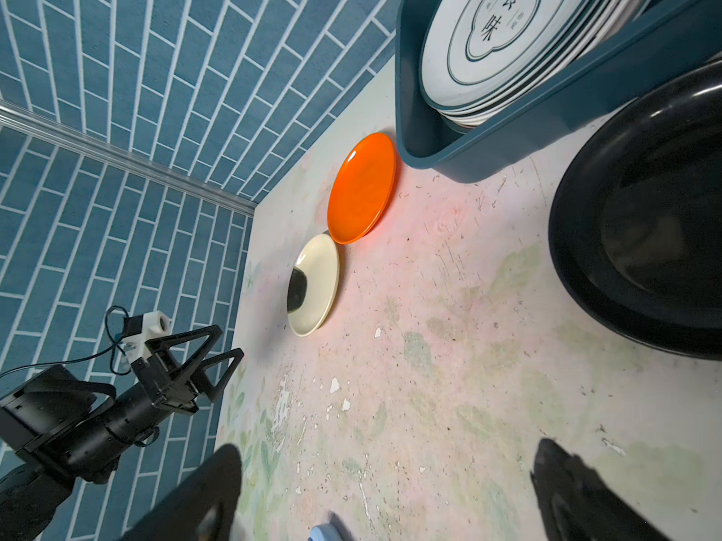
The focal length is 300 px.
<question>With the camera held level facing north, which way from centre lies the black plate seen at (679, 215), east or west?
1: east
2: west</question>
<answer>1</answer>
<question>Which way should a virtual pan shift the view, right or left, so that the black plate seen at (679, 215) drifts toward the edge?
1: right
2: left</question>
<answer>2</answer>
